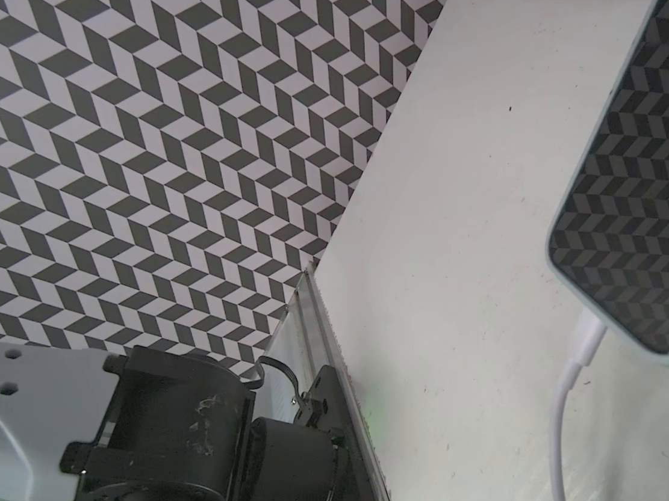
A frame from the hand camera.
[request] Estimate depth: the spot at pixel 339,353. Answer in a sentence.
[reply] The camera is 34.5 centimetres from the spot at pixel 339,353.
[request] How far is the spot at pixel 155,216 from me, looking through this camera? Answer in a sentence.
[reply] The spot at pixel 155,216 sits about 47.8 centimetres away.
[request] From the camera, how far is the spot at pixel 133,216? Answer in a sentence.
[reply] The spot at pixel 133,216 sits about 47.3 centimetres away.
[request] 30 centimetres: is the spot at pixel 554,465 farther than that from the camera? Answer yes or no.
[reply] no
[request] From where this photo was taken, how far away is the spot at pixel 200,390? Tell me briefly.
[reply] Maybe 22.3 centimetres.
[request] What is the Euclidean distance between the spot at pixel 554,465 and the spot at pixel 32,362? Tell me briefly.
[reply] Straight line: 23.7 centimetres.
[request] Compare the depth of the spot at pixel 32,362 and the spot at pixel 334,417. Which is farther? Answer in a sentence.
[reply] It's the spot at pixel 334,417.
